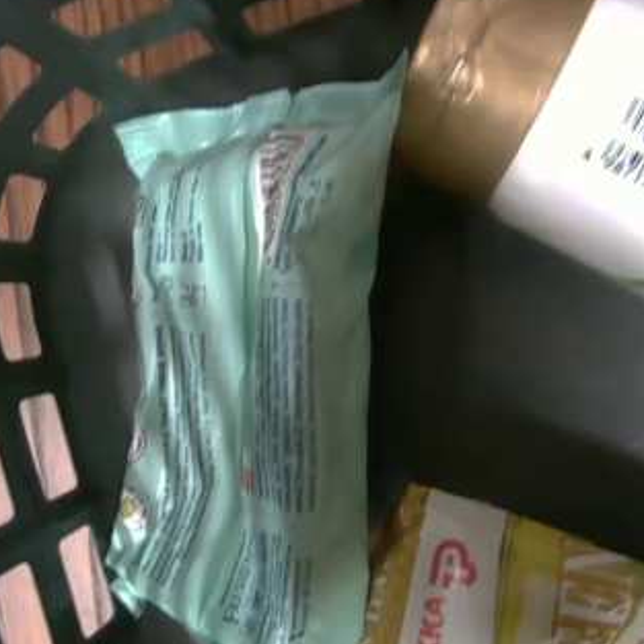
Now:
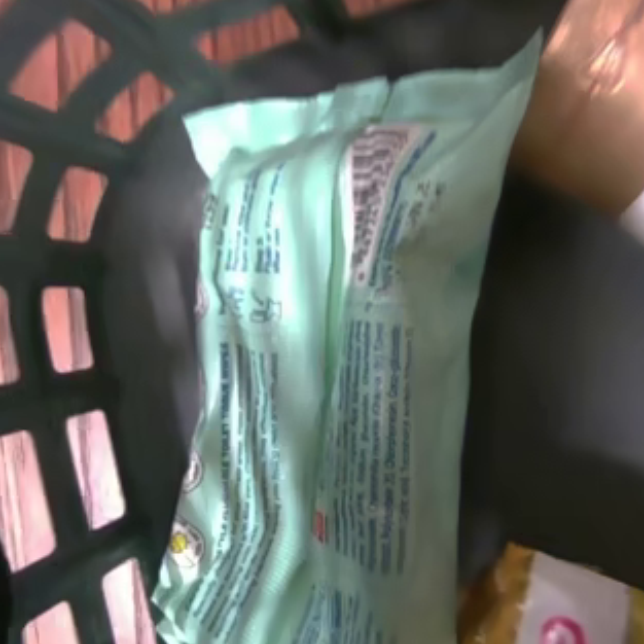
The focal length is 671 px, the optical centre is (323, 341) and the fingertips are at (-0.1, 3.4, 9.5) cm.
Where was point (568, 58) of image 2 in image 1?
[430, 73]
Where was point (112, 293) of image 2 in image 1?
[55, 287]
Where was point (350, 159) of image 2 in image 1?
[258, 161]
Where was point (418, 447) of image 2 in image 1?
[324, 404]
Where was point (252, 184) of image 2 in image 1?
[176, 184]
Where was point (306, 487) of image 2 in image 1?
[235, 448]
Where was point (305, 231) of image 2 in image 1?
[223, 224]
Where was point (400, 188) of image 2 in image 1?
[296, 184]
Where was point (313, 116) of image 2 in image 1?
[229, 123]
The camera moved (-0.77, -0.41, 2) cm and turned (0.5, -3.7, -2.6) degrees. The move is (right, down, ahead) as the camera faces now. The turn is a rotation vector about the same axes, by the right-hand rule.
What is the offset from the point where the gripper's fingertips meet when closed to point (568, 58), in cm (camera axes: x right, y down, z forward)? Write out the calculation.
Match in image 1: (430, 73)
Lens distortion: small
Corrected for the turn = (430, 73) rotated by (-0.5, 3.7, 2.6) degrees = (487, 82)
Parallax in x = 487 - 568 = -81 px
Pixels from centre = 487 - 323 = 164 px
Depth = (focal length * move right - pixels from centre * move ahead) / parallax = (671 * (-0.77) - 164 * 2) / (-81) = (-516.67 - 328) / (-81) = -844.67 / (-81) = 10.4 cm
Right of the camera = (x - centre x) * depth / focal length = (568 - 323) * 10.4 / 671 = 3.8 cm
Down from the camera = (y - centre y) * depth / focal length = (58 - 341) * 10.4 / 671 = -4.4 cm
From the fingertips = (right, down, depth) - fingertips = (3.8, -4.4, 10.4) - (-0.1, 3.4, 9.5) = (3.9, -7.8, 0.9) cm
Between the fingers? no
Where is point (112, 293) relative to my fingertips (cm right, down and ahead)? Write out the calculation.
Match in image 1: (55, 287)
Lens distortion: small
Corrected for the turn = (55, 287) rotated by (-0.5, 3.7, 2.6) degrees = (107, 283)
Parallax in y = 283 - 293 = -10 px
Pixels from centre = 283 - 341 = -58 px
Depth = (focal length * move down - pixels from centre * move ahead) / parallax = (671 * (-0.41) - (-58) * 2) / (-10) = (-275.11 - (-116)) / (-10) = -159.11 / (-10) = 15.9 cm
Right of the camera = (x - centre x) * depth / focal length = (112 - 323) * 15.9 / 671 = -5.0 cm
Down from the camera = (y - centre y) * depth / focal length = (293 - 341) * 15.9 / 671 = -1.1 cm
From the fingertips = (right, down, depth) - fingertips = (-5.0, -1.1, 15.9) - (-0.1, 3.4, 9.5) = (-4.9, -4.5, 6.4) cm
Between the fingers? no
